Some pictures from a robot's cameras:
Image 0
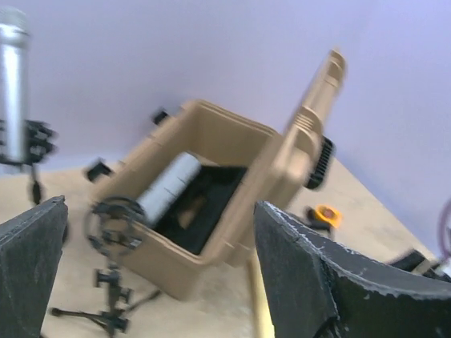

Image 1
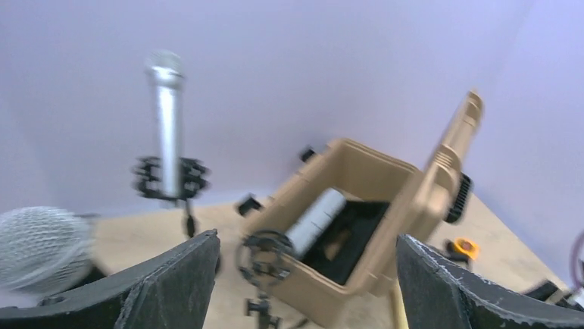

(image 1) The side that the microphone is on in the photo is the left.
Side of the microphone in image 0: left.
